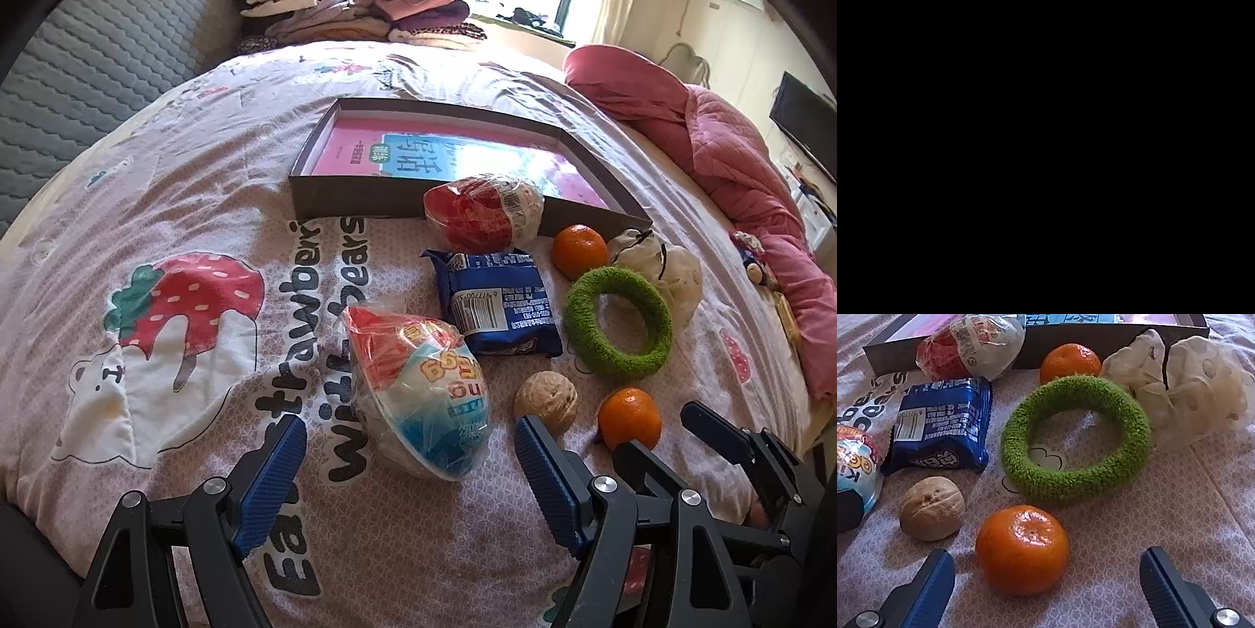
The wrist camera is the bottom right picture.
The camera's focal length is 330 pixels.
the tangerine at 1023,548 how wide About 1.5 inches.
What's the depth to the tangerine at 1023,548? About 4.8 inches.
